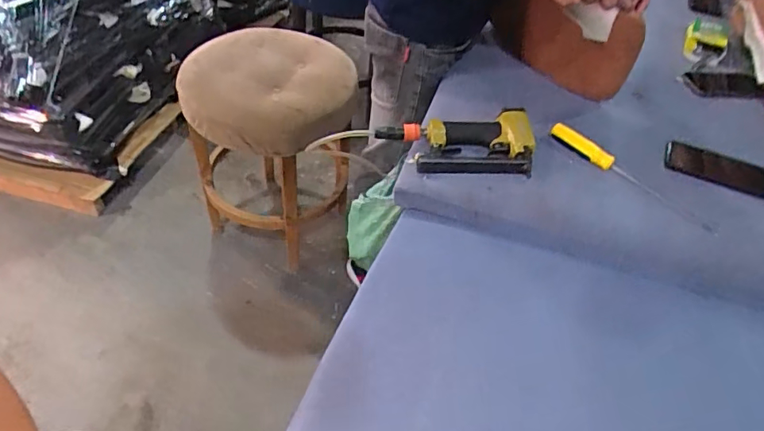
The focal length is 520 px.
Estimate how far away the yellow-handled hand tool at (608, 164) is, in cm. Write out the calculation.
Edges: (553, 126), (716, 235)
True size across the view ≈ 30.7 cm
Apparent size = √((716 - 553)² + (235 - 126)²) = 196 px
Distance from the camera = focal length × true size / apparent size = 520 × 30.7 / 196 = 81.4 cm
